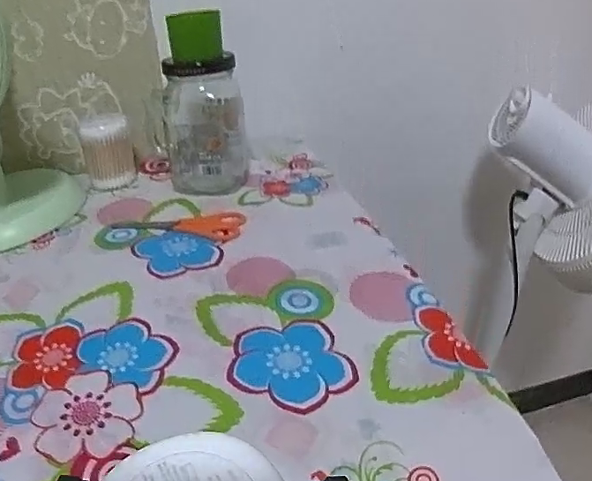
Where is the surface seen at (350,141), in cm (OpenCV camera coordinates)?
(7.7, -13.6, 73.6)

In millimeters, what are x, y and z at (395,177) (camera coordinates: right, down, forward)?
(146, -94, 783)

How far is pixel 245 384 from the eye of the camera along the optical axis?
1.055 ft

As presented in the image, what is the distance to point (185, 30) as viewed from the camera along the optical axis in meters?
0.482

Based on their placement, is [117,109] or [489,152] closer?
[117,109]

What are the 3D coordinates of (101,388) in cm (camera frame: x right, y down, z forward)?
(-12.2, 9.1, 31.6)

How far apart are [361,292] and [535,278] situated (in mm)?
712

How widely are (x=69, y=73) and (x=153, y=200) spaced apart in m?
0.202

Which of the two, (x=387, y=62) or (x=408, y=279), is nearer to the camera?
(x=408, y=279)

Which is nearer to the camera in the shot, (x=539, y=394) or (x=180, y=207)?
(x=180, y=207)

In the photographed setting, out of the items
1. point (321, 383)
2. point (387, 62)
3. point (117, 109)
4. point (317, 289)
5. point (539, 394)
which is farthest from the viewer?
point (539, 394)

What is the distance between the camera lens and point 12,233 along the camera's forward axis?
1.575 feet

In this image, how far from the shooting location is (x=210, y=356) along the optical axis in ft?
1.127

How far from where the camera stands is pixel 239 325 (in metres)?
0.371

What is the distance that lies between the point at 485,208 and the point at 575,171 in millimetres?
241

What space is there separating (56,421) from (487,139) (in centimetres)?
72.0

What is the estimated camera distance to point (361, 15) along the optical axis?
656 millimetres

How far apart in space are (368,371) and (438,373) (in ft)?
0.152

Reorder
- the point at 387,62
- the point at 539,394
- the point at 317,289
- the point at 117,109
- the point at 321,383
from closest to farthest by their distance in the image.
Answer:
the point at 321,383, the point at 317,289, the point at 117,109, the point at 387,62, the point at 539,394

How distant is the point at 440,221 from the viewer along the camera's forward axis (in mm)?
843

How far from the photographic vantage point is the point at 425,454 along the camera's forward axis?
0.275 meters

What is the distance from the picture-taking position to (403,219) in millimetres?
821

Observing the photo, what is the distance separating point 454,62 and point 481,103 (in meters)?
0.080
